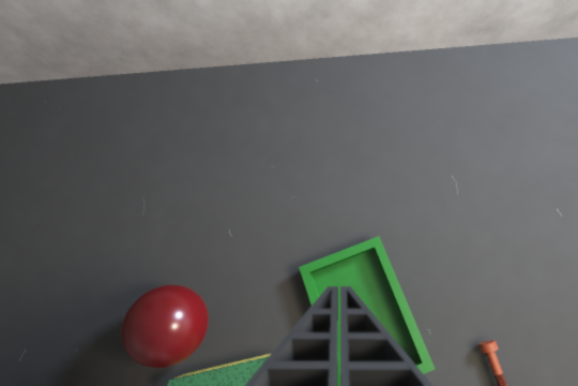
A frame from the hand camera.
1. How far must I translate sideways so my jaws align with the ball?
5.3 inches left
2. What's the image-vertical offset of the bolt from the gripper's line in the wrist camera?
6.3 inches down
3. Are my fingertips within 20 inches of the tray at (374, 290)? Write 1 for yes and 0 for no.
1
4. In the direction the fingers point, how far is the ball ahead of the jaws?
3.3 inches
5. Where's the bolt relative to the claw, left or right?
right
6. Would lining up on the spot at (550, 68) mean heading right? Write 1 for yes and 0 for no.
1
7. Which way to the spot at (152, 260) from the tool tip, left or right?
left
